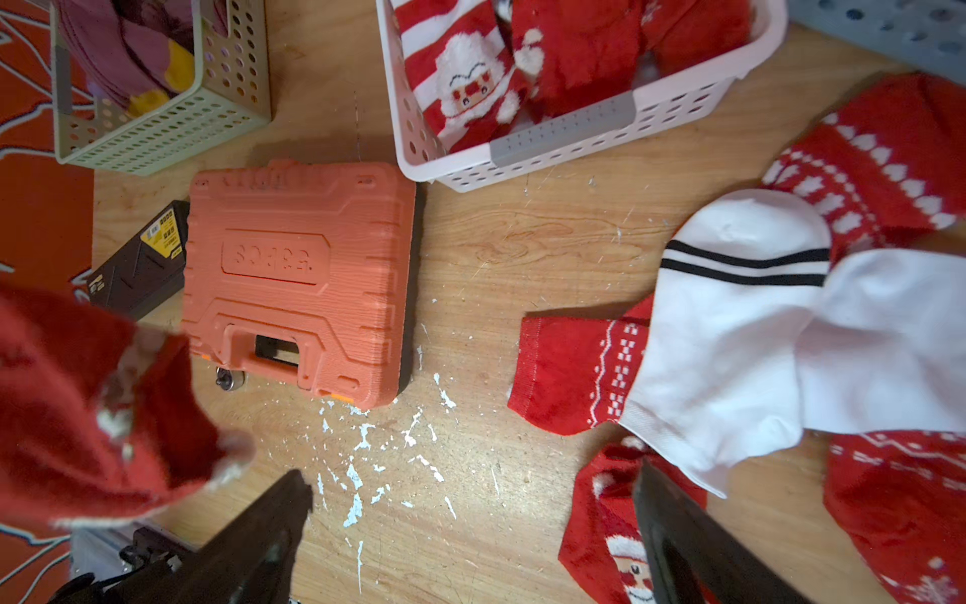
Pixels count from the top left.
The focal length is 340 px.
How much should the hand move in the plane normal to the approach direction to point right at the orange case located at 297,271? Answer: 15.8 centimeters left; 2.9 centimeters down
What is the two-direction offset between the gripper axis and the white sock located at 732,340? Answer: 15.1 centimeters right; 2.3 centimeters down
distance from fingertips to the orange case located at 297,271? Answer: ~26.8 centimeters
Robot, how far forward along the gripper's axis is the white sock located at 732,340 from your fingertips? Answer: ~10.5 centimeters
